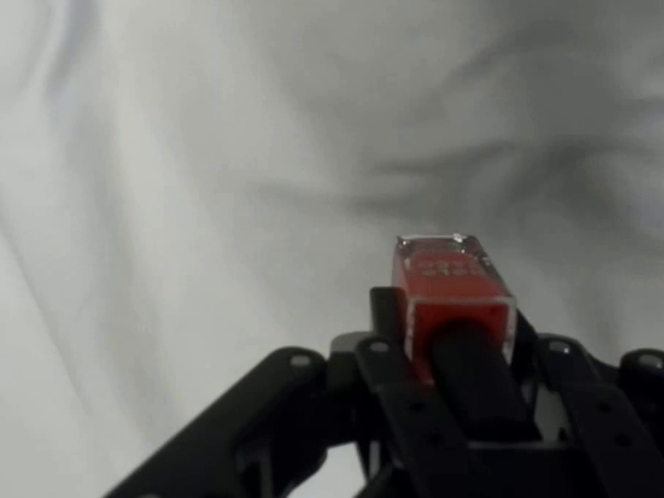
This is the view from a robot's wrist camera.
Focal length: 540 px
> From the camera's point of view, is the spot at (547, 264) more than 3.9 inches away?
Yes.
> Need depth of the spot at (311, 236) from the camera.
22.9 centimeters.
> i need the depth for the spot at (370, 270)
22.9 centimeters.
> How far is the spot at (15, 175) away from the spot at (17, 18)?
6.6 centimeters.
